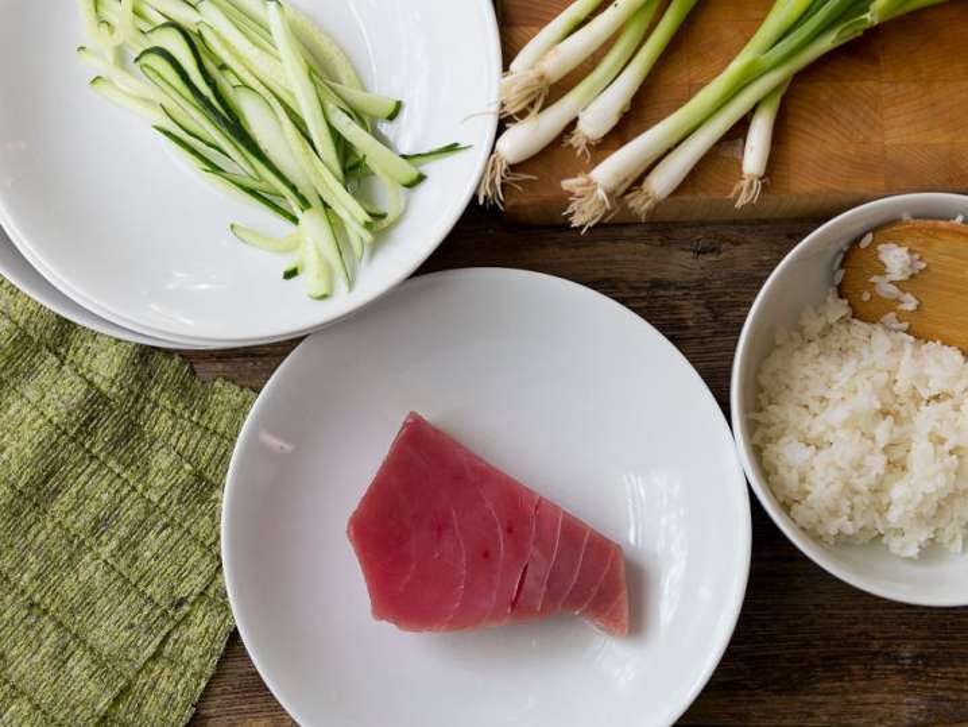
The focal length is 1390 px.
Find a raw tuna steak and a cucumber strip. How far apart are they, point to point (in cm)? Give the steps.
Raw tuna steak: pixel (475, 544), depth ≈ 57.8 cm
Cucumber strip: pixel (297, 144), depth ≈ 56.4 cm
Difference in the image plane ≈ 17.9 cm
Depth difference = 57.8 - 56.4 = 1.4 cm
Straight-line distance = √(difference in the image plane² + depth difference²) = √(17.9² + 1.4²) = 18.0 cm
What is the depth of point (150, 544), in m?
0.605
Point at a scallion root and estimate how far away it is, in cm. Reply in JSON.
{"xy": [498, 181], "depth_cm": 57.0}
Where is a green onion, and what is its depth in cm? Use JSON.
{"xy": [758, 147], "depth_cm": 57.3}
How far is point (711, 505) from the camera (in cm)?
58.8
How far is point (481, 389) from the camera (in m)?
0.604
